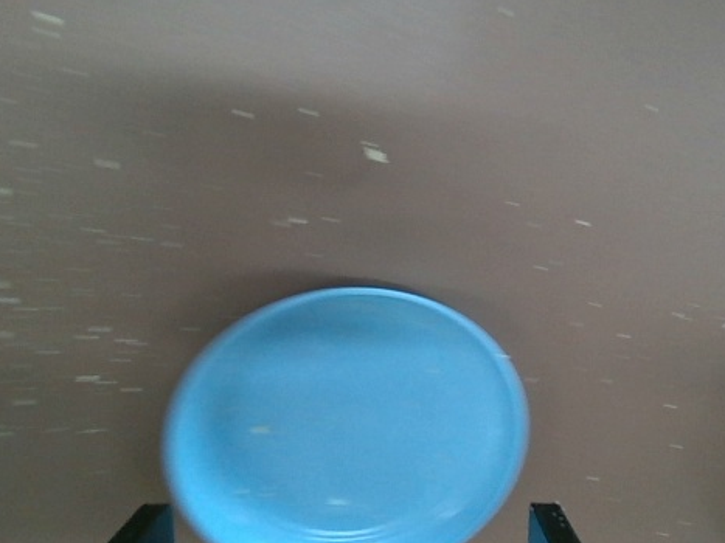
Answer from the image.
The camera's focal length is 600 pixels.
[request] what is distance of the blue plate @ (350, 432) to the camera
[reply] 35.4 cm
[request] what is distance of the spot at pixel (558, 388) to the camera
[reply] 36.9 cm
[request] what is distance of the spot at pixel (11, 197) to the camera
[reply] 29.4 cm
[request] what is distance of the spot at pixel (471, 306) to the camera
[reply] 34.2 cm
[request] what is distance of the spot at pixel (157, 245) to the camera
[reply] 31.0 cm
